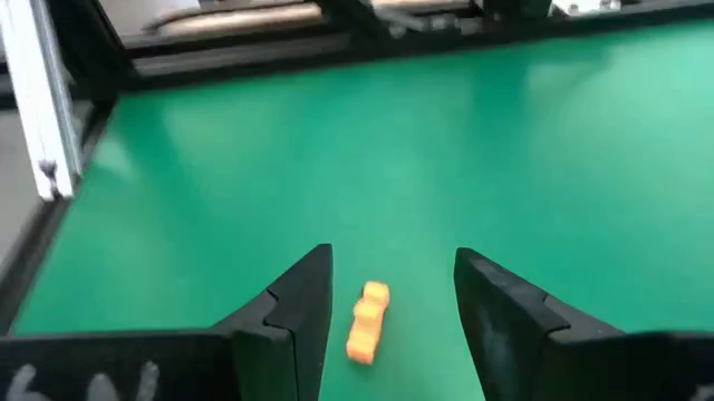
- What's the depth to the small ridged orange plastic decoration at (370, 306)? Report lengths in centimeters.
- The depth is 16.0 centimeters.
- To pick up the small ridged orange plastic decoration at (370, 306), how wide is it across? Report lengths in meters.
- My estimate is 0.012 meters.
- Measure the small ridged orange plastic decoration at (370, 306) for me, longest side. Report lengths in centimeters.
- Somewhere around 3.5 centimeters.
